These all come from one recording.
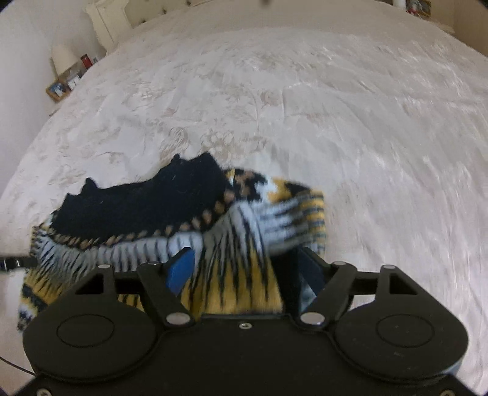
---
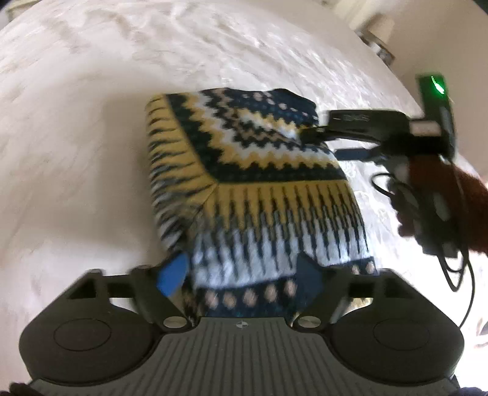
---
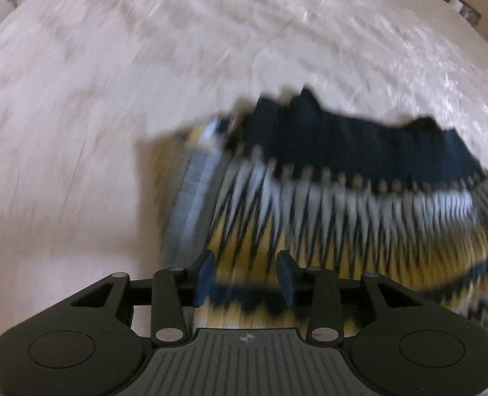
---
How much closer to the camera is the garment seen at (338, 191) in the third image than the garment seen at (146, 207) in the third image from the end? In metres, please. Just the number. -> 0.032
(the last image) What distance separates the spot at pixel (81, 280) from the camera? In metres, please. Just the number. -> 0.161
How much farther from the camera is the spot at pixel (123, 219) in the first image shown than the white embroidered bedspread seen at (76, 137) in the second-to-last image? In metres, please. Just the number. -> 0.076
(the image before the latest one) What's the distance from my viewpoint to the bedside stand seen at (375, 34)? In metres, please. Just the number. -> 1.189
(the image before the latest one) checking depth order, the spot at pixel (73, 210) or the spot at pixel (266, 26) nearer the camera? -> spot at pixel (73, 210)
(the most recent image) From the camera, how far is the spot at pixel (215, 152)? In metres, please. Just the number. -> 0.214
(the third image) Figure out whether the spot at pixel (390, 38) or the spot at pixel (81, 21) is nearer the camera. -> spot at pixel (81, 21)
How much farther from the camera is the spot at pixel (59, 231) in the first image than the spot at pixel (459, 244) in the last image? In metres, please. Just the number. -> 0.055
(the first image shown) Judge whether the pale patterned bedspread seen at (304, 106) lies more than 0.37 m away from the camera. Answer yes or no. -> No
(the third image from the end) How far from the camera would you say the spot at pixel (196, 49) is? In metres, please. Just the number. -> 0.578
